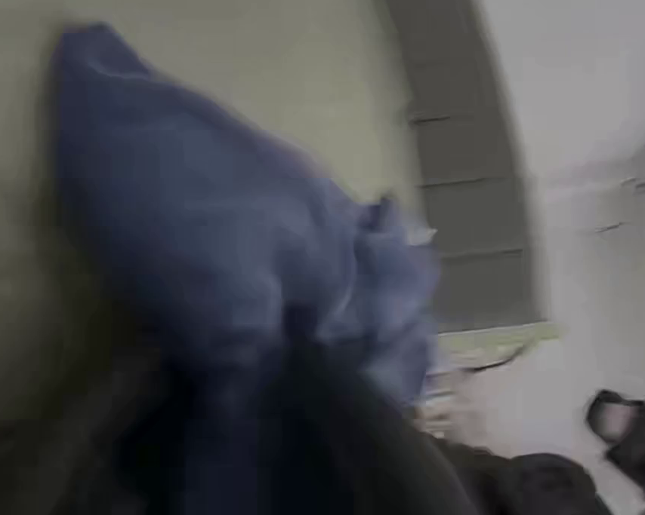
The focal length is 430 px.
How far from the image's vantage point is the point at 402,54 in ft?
3.197

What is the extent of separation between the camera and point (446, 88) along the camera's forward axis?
0.953 metres

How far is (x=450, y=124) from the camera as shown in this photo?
945 millimetres

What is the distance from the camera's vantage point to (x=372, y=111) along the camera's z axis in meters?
0.782

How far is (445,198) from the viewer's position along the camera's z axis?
0.935 m

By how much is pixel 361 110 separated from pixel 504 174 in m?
0.442

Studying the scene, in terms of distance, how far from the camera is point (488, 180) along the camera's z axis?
3.035 ft

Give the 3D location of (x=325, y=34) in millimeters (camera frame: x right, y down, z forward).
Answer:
(10, -262, 462)

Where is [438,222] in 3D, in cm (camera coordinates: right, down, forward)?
(25.5, -6.7, 93.3)

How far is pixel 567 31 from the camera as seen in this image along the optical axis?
1.636 metres

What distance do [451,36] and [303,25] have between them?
76.5 centimetres

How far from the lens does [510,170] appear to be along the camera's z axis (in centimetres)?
92.1

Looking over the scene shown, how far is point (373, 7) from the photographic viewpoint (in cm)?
100.1

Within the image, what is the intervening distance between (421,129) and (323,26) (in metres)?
0.536

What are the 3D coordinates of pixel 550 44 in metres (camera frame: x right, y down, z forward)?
(1.158, -0.920, 1.742)
